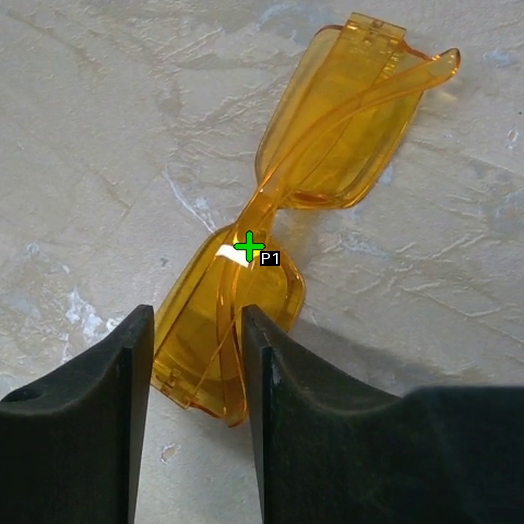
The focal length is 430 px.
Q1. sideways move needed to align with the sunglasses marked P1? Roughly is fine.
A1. 2 cm to the right

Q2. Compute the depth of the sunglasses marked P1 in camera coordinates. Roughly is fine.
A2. 15 cm

